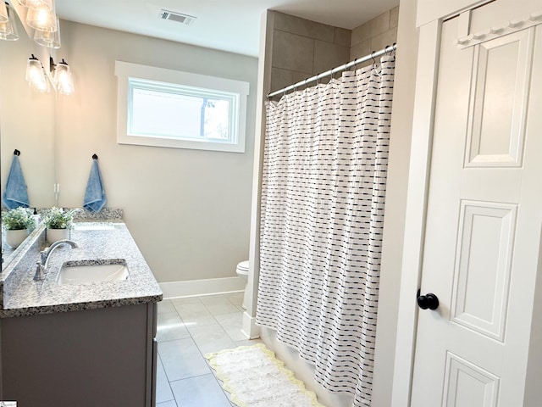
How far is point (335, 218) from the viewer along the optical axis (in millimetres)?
1874

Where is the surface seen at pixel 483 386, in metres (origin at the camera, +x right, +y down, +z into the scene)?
(0.70, 0.60, 1.16)

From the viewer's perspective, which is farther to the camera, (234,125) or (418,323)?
(234,125)

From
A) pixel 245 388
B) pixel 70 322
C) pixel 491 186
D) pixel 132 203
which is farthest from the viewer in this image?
pixel 132 203

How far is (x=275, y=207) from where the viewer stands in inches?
97.9

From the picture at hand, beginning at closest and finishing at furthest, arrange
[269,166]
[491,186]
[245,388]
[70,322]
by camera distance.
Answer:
[491,186]
[70,322]
[245,388]
[269,166]

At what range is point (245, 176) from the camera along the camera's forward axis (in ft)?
12.4

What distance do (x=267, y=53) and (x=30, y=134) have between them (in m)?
1.75

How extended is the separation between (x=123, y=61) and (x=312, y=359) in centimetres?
291

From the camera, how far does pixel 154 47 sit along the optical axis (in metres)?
3.27

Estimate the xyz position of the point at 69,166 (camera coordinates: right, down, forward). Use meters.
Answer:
(-1.75, -0.32, 3.07)

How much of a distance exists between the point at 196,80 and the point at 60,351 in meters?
2.74

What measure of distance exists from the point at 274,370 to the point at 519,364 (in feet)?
5.40

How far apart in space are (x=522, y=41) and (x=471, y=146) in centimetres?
33

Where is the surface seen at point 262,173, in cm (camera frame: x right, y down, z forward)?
(-7, -23, 273)

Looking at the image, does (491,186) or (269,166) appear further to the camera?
(269,166)

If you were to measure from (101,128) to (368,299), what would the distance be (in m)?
2.73

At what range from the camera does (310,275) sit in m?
2.08

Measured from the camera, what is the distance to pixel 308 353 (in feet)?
6.91

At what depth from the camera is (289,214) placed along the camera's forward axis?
233 cm

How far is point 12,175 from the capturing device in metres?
1.88

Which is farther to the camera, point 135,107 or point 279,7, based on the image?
point 135,107

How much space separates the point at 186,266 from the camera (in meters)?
3.62
